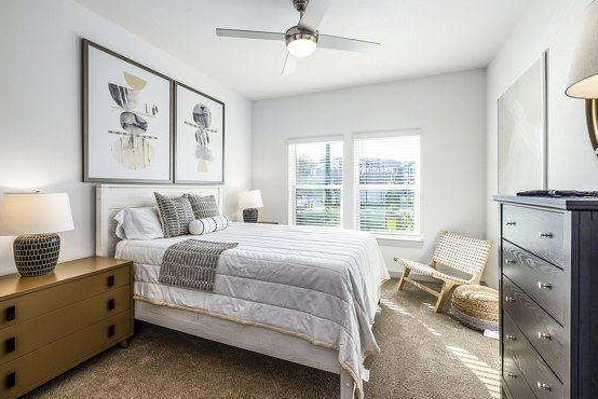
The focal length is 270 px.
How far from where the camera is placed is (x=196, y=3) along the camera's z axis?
2.18m

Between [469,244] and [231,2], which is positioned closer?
[231,2]

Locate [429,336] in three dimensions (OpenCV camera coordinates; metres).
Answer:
(1.10, 1.16, 2.31)

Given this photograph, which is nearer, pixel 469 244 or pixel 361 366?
pixel 361 366

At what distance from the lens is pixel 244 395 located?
1.63 metres

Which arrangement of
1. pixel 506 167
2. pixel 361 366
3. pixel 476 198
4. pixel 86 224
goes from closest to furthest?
pixel 361 366, pixel 86 224, pixel 506 167, pixel 476 198

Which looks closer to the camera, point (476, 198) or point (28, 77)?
point (28, 77)

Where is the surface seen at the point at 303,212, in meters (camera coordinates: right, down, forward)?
(0.07, 0.22, 4.49)

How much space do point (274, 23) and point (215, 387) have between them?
2.92 m

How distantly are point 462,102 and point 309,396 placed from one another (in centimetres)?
368

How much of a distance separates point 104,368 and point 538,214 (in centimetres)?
265

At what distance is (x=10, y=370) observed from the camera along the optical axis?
1.45 metres

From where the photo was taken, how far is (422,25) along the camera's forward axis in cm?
251

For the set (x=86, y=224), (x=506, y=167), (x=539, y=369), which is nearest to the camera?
(x=539, y=369)

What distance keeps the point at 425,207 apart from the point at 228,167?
9.59 ft

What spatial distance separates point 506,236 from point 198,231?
94.9 inches

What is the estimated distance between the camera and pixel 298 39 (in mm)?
1968

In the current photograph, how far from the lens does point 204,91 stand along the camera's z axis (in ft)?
11.8

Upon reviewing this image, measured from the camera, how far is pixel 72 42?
218 cm

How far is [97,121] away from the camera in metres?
2.35

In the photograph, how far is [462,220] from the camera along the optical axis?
3.54 m

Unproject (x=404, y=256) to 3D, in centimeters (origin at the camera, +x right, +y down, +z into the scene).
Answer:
(147, 79, 380)

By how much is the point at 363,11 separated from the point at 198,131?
7.71ft
